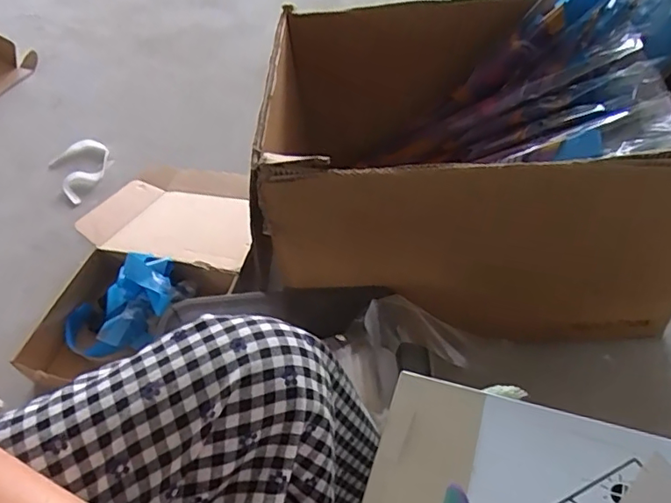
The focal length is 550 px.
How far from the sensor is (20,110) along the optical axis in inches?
68.34

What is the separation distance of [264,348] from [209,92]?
1528mm

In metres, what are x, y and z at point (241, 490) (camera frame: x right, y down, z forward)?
(-0.057, 0.146, 0.333)

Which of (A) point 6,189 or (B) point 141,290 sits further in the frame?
(A) point 6,189

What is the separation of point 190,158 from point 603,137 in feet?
4.143

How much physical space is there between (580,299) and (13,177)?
4.584ft

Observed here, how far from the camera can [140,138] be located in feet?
5.770

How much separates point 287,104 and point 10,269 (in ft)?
2.509

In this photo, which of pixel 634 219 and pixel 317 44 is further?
pixel 317 44

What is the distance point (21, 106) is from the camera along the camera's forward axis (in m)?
1.746

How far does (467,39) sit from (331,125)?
0.289m

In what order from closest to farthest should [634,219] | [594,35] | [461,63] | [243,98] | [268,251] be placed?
[634,219] < [268,251] < [594,35] < [461,63] < [243,98]

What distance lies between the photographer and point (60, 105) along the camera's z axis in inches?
68.89

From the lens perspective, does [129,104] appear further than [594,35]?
Yes

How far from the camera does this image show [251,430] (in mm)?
326

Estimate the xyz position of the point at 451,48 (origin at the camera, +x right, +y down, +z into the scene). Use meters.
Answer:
(0.206, -0.361, 0.969)

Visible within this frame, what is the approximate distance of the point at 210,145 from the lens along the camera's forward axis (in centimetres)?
169.7

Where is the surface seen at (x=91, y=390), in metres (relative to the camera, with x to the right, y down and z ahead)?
(-0.149, 0.085, 0.334)

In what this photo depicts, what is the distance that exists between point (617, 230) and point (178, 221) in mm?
908

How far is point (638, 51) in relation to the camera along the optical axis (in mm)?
792

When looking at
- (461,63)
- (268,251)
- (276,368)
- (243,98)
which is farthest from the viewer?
(243,98)

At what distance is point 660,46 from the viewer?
829mm

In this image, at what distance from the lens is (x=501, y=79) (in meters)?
0.969
